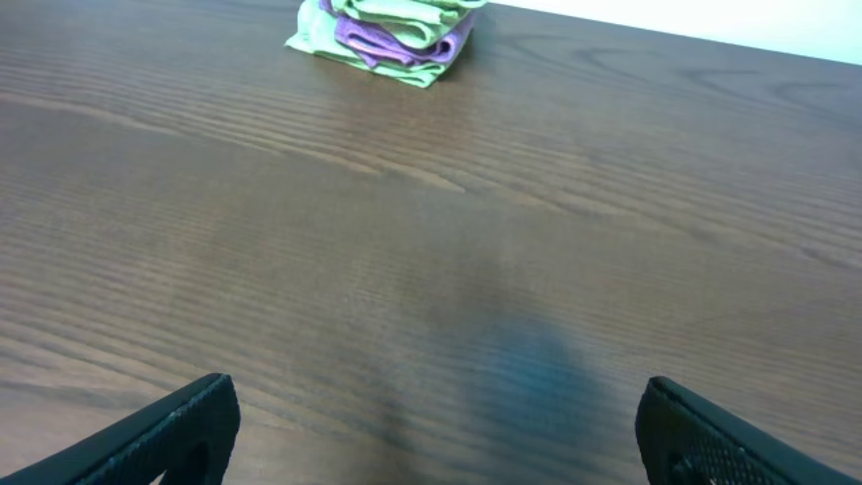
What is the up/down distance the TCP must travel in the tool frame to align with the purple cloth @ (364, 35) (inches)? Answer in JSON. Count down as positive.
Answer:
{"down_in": -2.7}
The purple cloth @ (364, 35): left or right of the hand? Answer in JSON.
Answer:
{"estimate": "left"}
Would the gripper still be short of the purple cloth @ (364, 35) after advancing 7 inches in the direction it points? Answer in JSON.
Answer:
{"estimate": true}
